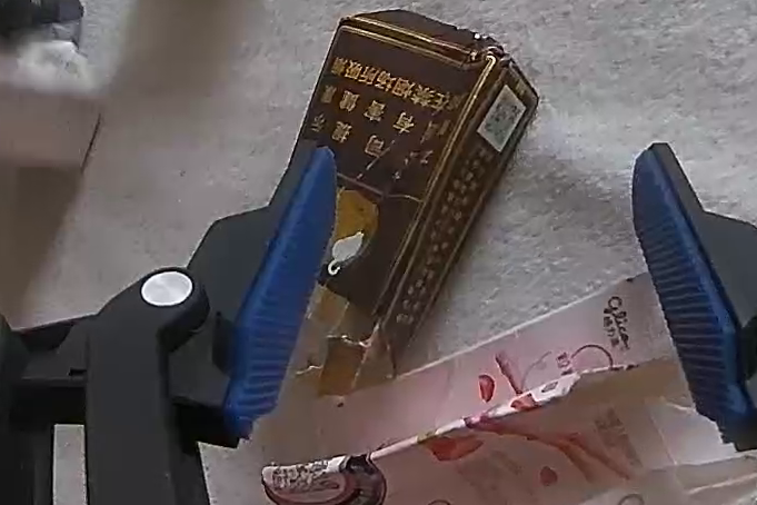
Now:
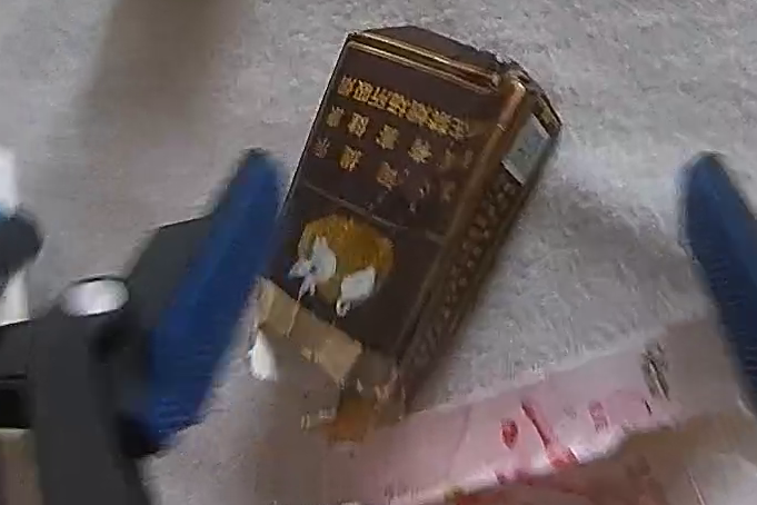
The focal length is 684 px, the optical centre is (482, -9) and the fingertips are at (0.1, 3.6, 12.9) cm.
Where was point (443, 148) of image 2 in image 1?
[426, 119]
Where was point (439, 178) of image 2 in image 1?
[421, 147]
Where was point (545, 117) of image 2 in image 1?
[520, 89]
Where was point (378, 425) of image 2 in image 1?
[367, 380]
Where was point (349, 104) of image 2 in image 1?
[341, 82]
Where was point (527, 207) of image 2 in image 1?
[506, 175]
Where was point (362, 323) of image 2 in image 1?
[349, 282]
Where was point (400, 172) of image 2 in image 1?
[387, 143]
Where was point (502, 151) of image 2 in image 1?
[477, 120]
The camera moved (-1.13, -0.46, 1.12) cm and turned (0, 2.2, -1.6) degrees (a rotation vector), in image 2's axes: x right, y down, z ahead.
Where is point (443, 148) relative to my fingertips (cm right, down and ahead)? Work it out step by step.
In image 1: (426, 119)
Lens distortion: small
Without the rotation = (426, 119) rotated by (0, -2.2, 1.6) degrees = (396, 118)
Parallax in x = 396 - 443 = -47 px
Pixels from centre = 396 - 482 = -86 px
Depth = (focal length * move right - pixels from centre * move ahead) / parallax = (684 * (-1.13) - (-86) * 1.12) / (-47) = (-772.92 - (-96.32)) / (-47) = -676.6 / (-47) = 14.4 cm
Right of the camera = (x - centre x) * depth / focal length = (443 - 482) * 14.4 / 684 = -0.8 cm
Down from the camera = (y - centre y) * depth / focal length = (148 - (-9)) * 14.4 / 684 = 3.3 cm
From the fingertips = (right, down, depth) - fingertips = (-0.8, 3.3, 14.4) - (0.1, 3.6, 12.9) = (-0.9, -0.3, 1.5) cm
Would closing now pinch that exact spot? no
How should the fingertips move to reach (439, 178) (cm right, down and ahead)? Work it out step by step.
In image 1: (421, 147)
Lens distortion: small
Without the rotation = (421, 147) rotated by (0, -2.2, 1.6) degrees = (390, 146)
Parallax in x = 390 - 439 = -49 px
Pixels from centre = 390 - 482 = -92 px
Depth = (focal length * move right - pixels from centre * move ahead) / parallax = (684 * (-1.13) - (-92) * 1.12) / (-49) = (-772.92 - (-103.04)) / (-49) = -669.88 / (-49) = 13.7 cm
Right of the camera = (x - centre x) * depth / focal length = (439 - 482) * 13.7 / 684 = -0.9 cm
Down from the camera = (y - centre y) * depth / focal length = (178 - (-9)) * 13.7 / 684 = 3.7 cm
From the fingertips = (right, down, depth) - fingertips = (-0.9, 3.7, 13.7) - (0.1, 3.6, 12.9) = (-1.0, 0.1, 0.8) cm
Would closing now pinch that exact spot? maybe
